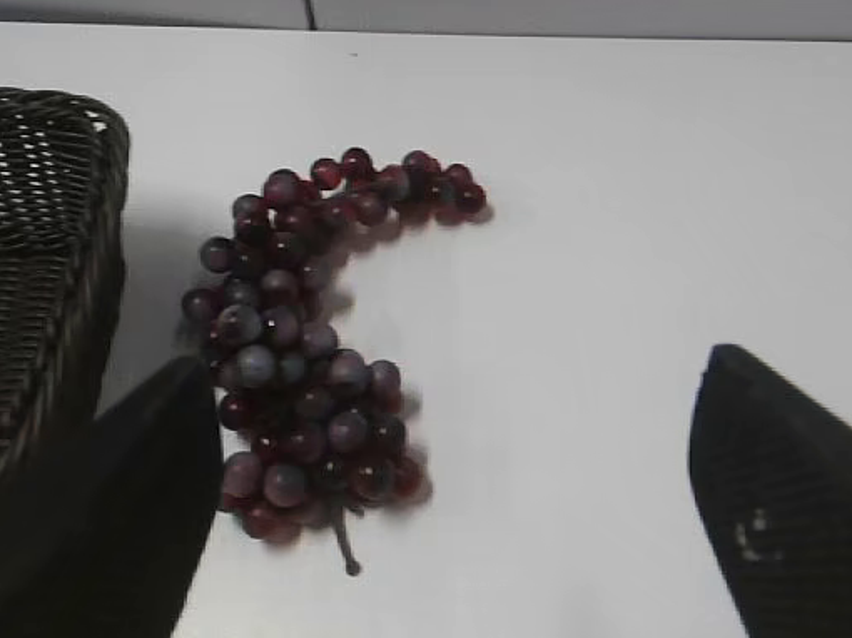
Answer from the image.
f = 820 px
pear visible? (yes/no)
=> No
